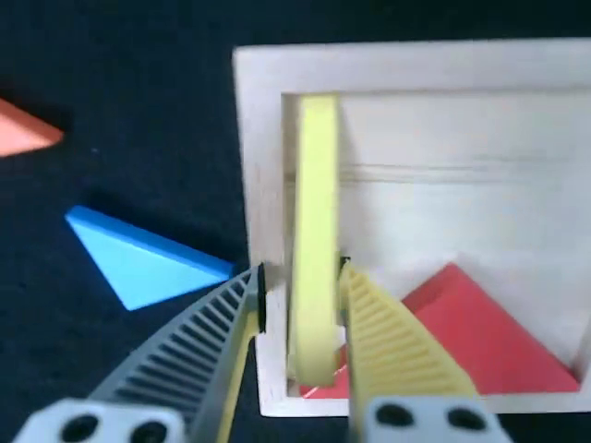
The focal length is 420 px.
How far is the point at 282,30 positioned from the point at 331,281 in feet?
0.20

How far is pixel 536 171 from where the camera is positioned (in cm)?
11.1

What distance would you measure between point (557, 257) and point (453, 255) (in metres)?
0.03

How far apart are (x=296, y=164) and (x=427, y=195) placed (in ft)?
0.12

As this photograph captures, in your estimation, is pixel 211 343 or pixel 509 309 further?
pixel 509 309

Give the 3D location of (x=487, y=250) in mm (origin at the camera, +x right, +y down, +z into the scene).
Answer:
(58, 10, 122)

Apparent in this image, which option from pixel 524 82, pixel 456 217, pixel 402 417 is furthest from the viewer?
pixel 456 217

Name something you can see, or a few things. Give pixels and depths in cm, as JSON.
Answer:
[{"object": "light blue triangle", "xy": [138, 262], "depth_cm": 12.0}]

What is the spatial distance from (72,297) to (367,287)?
3.62 inches

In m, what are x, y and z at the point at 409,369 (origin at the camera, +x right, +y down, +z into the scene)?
(0.026, 0.032, 0.087)

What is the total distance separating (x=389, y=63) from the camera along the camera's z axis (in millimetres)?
96

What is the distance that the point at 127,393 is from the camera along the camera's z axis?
0.263ft

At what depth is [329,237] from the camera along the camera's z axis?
107 mm

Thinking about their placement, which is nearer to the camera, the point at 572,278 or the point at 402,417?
the point at 402,417

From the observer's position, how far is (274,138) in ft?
0.34

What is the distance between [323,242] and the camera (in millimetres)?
108

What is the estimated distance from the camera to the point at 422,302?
0.13 m

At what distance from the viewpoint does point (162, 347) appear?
0.303 feet
